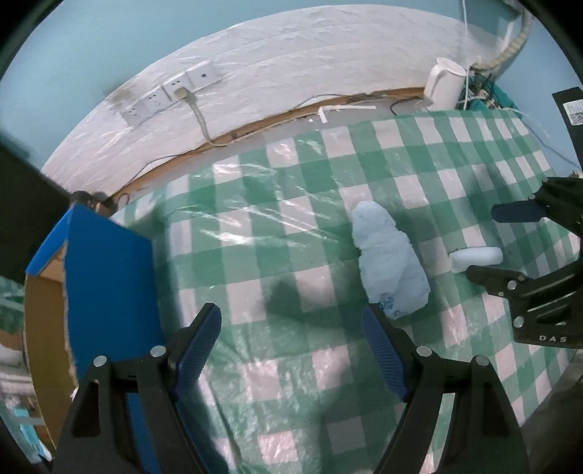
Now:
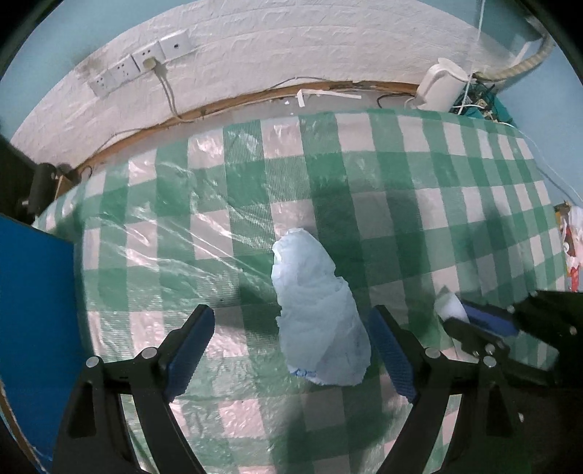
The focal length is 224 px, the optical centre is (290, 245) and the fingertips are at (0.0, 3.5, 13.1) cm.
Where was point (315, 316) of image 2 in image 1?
[391, 249]
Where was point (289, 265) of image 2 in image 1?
[366, 221]
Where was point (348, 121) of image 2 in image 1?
[382, 126]
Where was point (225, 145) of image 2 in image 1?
[297, 150]
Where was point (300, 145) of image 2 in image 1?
[352, 146]
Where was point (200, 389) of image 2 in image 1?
[294, 343]
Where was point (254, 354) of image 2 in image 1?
[340, 299]
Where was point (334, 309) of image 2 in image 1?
[402, 245]
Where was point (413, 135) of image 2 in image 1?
[429, 131]
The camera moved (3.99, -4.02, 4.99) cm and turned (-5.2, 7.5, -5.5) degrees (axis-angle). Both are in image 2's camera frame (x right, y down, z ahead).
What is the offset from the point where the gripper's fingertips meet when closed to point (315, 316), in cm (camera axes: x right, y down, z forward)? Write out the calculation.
Same point in image 1: (391, 249)
Lens distortion: small
Corrected for the turn = (391, 249) rotated by (5.2, -7.5, 5.5) degrees = (358, 237)
Parallax in y = 237 - 316 = -79 px
Pixels from centre = 237 - 245 = -8 px
Depth = (focal length * move down - pixels from centre * move ahead) / parallax = (224 * (-4.02) - (-8) * 4.99) / (-79) = (-900.48 - (-39.92)) / (-79) = -860.56 / (-79) = 10.9 cm
Right of the camera: about 1.3 cm
Down from the camera: about 3.6 cm
From the fingertips = (right, down, depth) - fingertips = (1.3, 3.6, 10.9) - (0.0, 3.5, 13.1) = (1.3, 0.1, -2.2) cm
If I closed now, would that point be between the fingertips? yes
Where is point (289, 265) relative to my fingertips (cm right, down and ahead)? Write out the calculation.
Same point in image 1: (366, 221)
Lens distortion: small
Corrected for the turn = (366, 221) rotated by (5.2, -7.5, 5.5) degrees = (338, 207)
Parallax in y = 207 - 265 = -58 px
Pixels from centre = 207 - 245 = -38 px
Depth = (focal length * move down - pixels from centre * move ahead) / parallax = (224 * (-4.02) - (-38) * 4.99) / (-58) = (-900.48 - (-189.62)) / (-58) = -710.86 / (-58) = 12.3 cm
Right of the camera = (x - centre x) * depth / focal length = (289 - 290) * 12.3 / 224 = -0.1 cm
Down from the camera = (y - centre y) * depth / focal length = (265 - 245) * 12.3 / 224 = 1.1 cm
From the fingertips = (right, down, depth) - fingertips = (-0.1, 1.1, 12.3) - (0.0, 3.5, 13.1) = (-0.1, -2.4, -0.8) cm
If I closed now, would that point be between the fingertips? no
